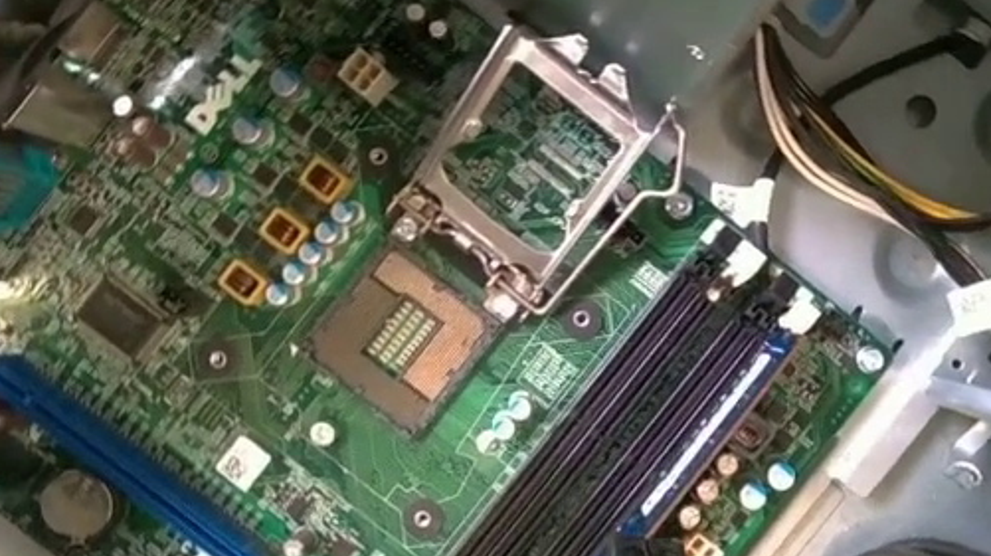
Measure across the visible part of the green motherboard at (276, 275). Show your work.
Real size ≈ 19.5 cm
Edges: (57, 555), (477, 19)
Size in the image = √((477 - 57)² + (555 - 19)²) = 681 px
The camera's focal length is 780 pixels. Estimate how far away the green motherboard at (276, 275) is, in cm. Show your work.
Depth = focal length · real size / size in the image = 780 · 19.5 / 681 = 22.3 cm
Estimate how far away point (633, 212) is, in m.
0.226
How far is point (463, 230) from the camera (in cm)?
21.7
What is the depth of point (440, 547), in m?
0.229
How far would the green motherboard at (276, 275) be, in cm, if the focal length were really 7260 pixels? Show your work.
Depth = focal length · real size / size in the image = 7260 · 19.5 / 681 = 207.9 cm
